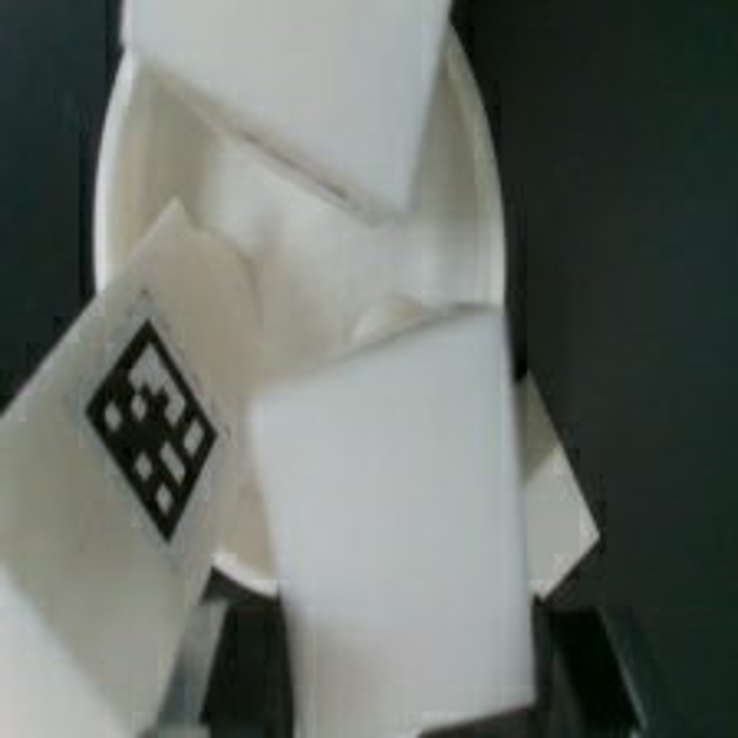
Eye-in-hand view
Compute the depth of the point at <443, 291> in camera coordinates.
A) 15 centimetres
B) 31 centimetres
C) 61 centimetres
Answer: A) 15 centimetres
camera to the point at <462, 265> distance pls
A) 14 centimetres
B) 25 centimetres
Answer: A) 14 centimetres
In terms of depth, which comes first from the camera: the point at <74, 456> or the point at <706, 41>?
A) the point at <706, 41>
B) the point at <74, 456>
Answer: B) the point at <74, 456>
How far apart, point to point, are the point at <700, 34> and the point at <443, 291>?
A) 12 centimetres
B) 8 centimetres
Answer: B) 8 centimetres
